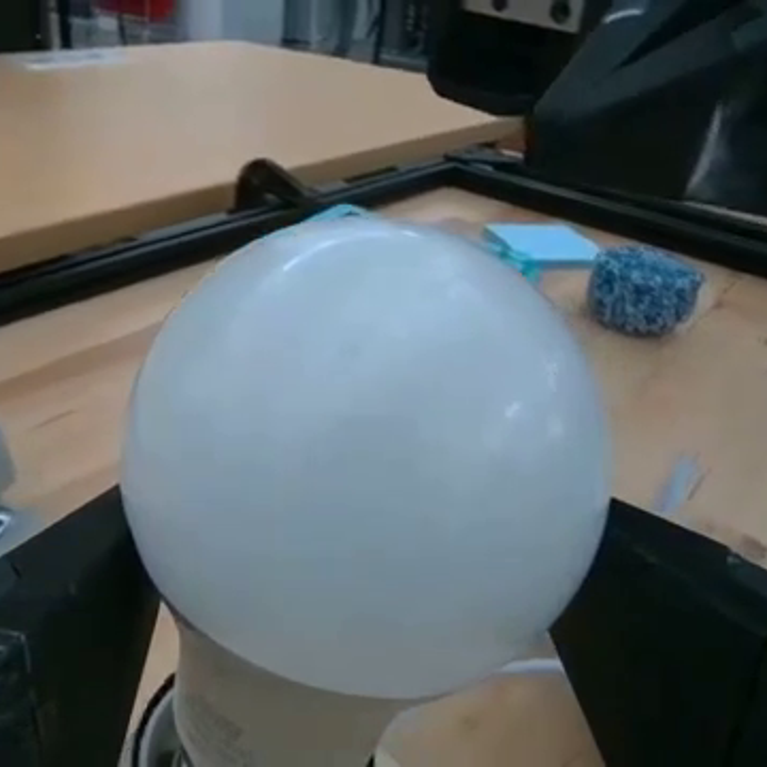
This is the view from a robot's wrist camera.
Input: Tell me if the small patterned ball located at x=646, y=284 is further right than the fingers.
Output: yes
